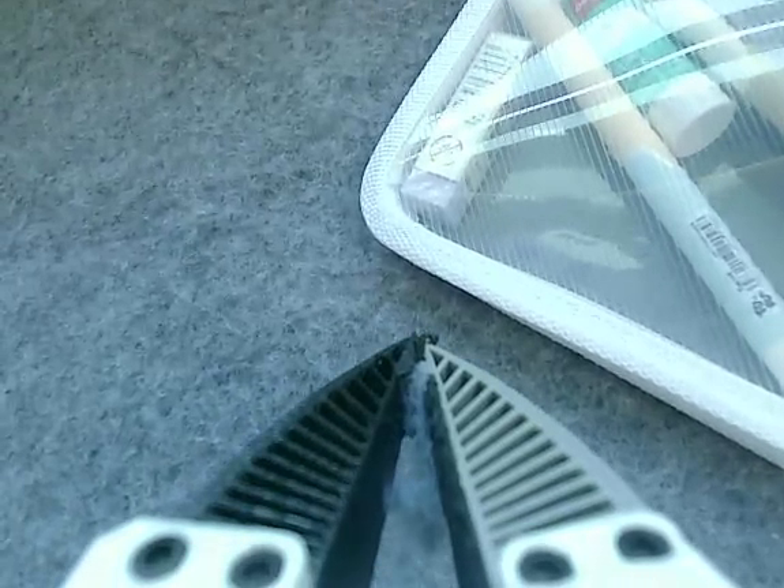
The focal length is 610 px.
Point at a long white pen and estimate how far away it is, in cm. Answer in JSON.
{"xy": [753, 304], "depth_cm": 15.5}
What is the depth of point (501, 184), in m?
0.188
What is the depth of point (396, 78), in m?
0.216
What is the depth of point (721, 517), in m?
0.141
